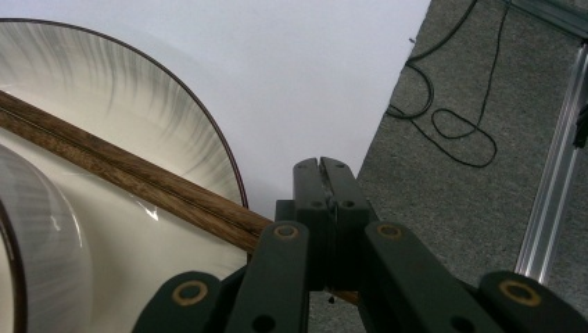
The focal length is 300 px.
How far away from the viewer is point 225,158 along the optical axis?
11.7cm

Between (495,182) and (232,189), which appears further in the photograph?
(495,182)

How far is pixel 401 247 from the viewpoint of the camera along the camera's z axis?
6.5 centimetres

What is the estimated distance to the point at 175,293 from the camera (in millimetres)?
55

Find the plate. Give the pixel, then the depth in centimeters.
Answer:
[160, 118], 13.1 centimeters

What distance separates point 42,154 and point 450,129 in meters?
0.93

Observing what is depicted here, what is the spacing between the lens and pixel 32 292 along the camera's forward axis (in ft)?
0.22

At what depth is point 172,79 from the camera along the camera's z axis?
0.12 m

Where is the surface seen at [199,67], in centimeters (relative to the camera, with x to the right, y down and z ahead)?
(-4.9, -5.1, 15.5)

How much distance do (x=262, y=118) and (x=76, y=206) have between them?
0.297ft

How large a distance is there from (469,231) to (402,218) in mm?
193

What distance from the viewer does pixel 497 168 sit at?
86.1 centimetres

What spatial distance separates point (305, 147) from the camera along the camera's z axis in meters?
0.15

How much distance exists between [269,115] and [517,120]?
1013 millimetres

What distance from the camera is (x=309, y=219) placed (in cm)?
7.9

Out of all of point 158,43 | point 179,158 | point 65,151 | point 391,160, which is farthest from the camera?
point 391,160

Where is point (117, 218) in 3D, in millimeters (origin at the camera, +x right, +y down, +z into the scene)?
(-76, 22, 129)

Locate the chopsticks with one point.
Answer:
(125, 172)

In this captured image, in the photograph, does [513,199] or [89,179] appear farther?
[513,199]
